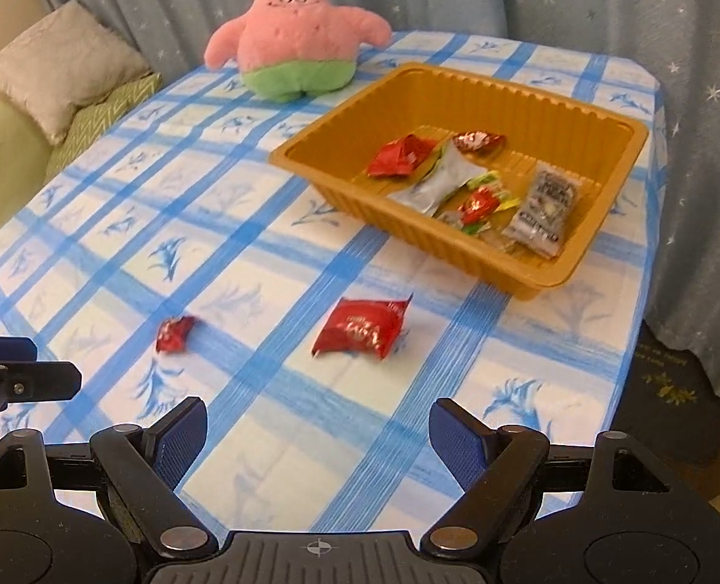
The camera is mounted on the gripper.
Find the distance between the spot at pixel (48,406) and the camera.
(A) 13.1 inches
(B) 23.0 inches
(A)
I'm trying to tell which is farther from the camera, the spot at pixel (58,385) or the spot at pixel (490,184).
(A) the spot at pixel (58,385)
(B) the spot at pixel (490,184)
(B)
the depth at the spot at pixel (298,270)?
(A) 4.6 inches
(B) 15.2 inches
(C) 8.3 inches
(D) 27.6 inches
(B)
In this picture, how far from the camera is the spot at pixel (383,85)?
(A) 5.4 inches
(B) 17.6 inches
(C) 9.8 inches
(B)
Find out if the spot at pixel (381,452) is farther than 6 inches from the camera
(A) No
(B) Yes
(B)
So is the spot at pixel (310,36) further from the camera than 9 inches, would you say?
(A) No
(B) Yes
(B)
If I drew a straight line from the spot at pixel (310,36) to the spot at pixel (490,184), how long would it be?
(A) 12.3 inches
(B) 7.9 inches
(C) 30.0 inches
(D) 19.2 inches
(A)
Next, the distance between the spot at pixel (381,452) and the spot at pixel (298,270).
(A) 7.0 inches
(B) 2.5 inches
(C) 4.2 inches
(A)
